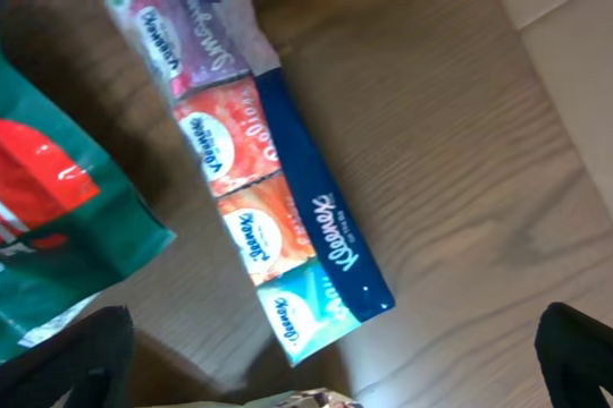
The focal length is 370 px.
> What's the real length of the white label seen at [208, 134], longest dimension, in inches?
1.4 in
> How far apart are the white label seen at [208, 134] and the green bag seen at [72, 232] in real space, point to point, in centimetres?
9.7 cm
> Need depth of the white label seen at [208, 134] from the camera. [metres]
0.189 m
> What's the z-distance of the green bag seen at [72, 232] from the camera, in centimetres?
20.2 cm
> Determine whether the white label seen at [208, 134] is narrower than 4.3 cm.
yep
